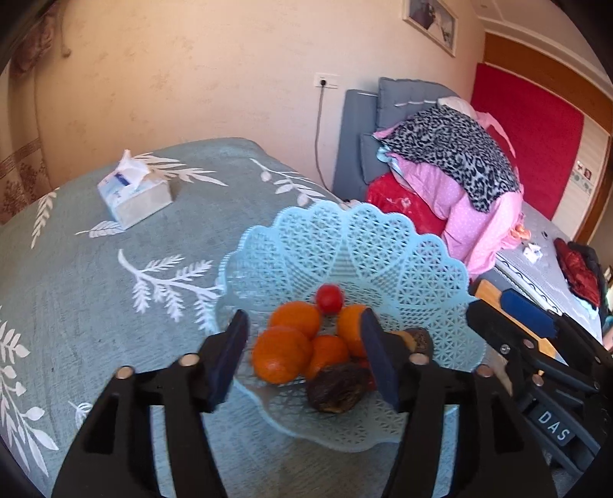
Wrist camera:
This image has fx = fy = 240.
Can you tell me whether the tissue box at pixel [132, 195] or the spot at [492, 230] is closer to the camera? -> The tissue box at pixel [132, 195]
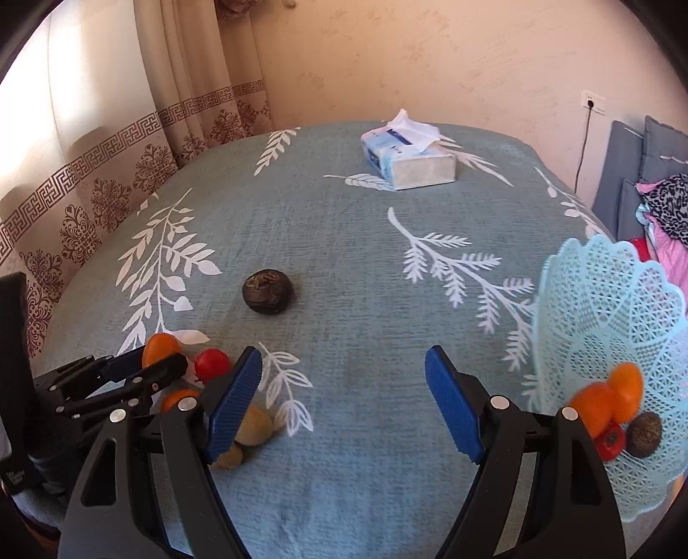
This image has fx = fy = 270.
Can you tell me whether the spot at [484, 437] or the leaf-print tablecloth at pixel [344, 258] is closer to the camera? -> The spot at [484, 437]
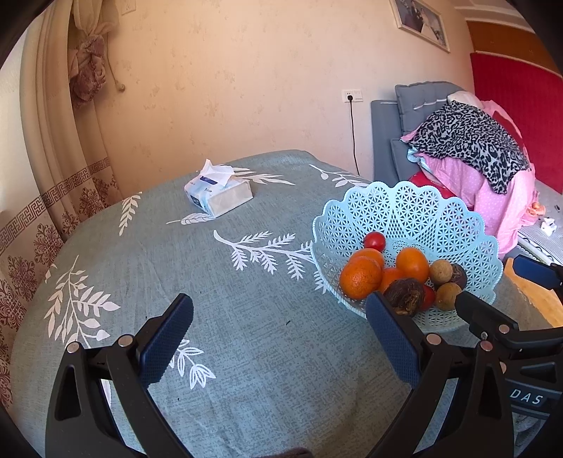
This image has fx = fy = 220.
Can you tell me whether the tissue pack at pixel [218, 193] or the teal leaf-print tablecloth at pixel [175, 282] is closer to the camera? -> The teal leaf-print tablecloth
